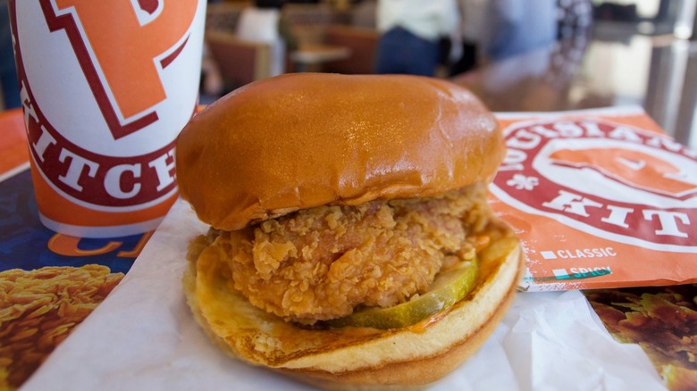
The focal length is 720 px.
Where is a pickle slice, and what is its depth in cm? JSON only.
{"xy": [418, 305], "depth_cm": 23.1}
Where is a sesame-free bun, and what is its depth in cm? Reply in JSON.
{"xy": [331, 145], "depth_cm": 22.6}
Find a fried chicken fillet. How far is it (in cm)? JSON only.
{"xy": [352, 253], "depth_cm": 23.3}
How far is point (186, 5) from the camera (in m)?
0.261
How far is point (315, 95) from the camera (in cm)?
23.6
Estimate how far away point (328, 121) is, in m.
0.228
